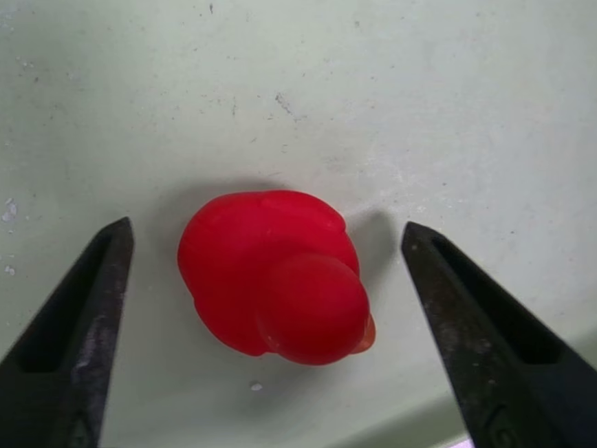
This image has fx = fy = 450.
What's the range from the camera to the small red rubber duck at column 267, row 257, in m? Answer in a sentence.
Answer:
The depth of the small red rubber duck at column 267, row 257 is 0.110 m.
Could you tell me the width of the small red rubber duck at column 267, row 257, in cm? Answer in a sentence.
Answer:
Side to side, the width of the small red rubber duck at column 267, row 257 is about 4.4 cm.
